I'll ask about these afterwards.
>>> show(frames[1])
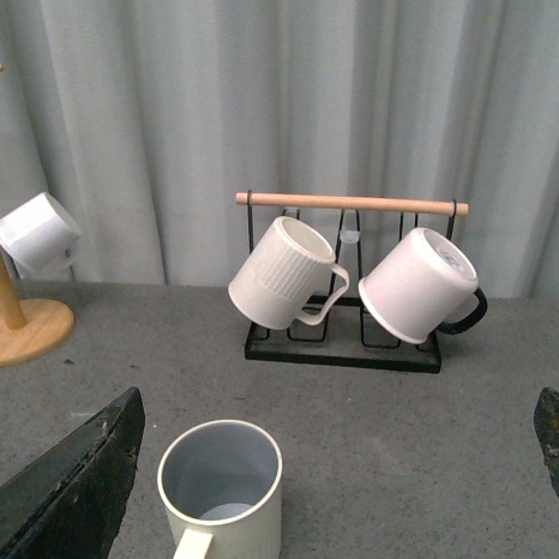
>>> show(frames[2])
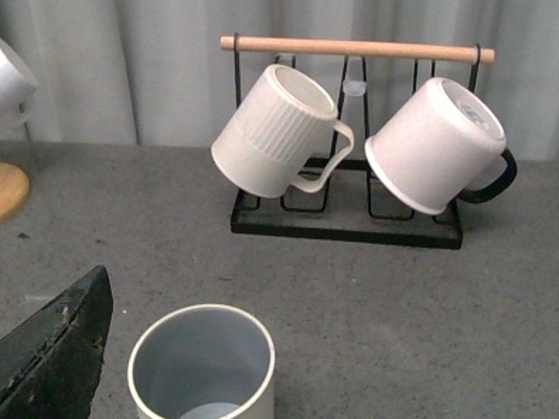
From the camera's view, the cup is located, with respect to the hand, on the right.
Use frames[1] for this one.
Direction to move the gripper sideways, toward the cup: right.
